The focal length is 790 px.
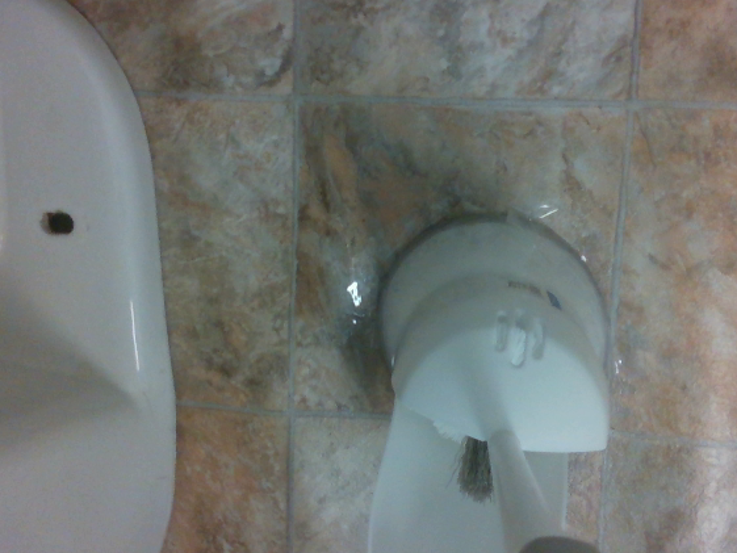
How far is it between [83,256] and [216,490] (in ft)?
0.56

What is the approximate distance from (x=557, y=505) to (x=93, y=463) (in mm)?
256

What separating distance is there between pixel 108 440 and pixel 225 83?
0.717 feet

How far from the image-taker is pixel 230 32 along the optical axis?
1.501ft

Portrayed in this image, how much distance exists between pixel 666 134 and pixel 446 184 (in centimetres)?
12.4

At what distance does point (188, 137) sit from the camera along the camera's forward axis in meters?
0.48

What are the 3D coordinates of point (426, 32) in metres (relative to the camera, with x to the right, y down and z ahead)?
(0.032, -0.137, 0.442)

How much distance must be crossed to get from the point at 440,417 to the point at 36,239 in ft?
0.96

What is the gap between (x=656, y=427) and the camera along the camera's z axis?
1.551ft

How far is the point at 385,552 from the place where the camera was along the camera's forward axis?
36.1cm

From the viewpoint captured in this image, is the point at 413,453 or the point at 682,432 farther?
the point at 682,432

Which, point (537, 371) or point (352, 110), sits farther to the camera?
point (352, 110)

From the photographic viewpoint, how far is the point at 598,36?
1.410 feet

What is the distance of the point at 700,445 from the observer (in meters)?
0.47

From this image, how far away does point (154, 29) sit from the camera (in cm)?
46.4

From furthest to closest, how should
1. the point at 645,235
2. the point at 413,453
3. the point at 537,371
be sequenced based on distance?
the point at 645,235
the point at 413,453
the point at 537,371

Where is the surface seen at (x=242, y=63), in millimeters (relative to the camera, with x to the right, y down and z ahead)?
(-73, -123, 461)

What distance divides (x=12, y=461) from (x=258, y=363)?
147mm

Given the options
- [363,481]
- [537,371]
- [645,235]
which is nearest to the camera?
[537,371]

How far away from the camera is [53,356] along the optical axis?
49.3 centimetres

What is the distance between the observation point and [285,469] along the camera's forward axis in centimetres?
51.2

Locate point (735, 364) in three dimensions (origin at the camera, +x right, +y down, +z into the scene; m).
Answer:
(0.209, 0.050, 0.458)
